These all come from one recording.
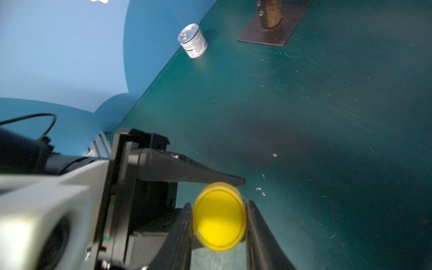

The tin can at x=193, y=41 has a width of 7 cm.
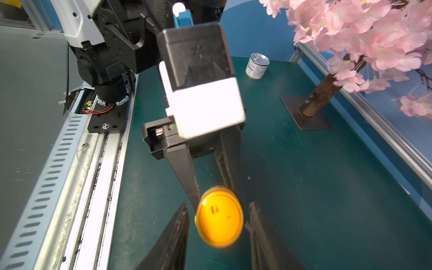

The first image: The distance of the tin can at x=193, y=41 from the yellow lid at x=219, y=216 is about 47 cm.
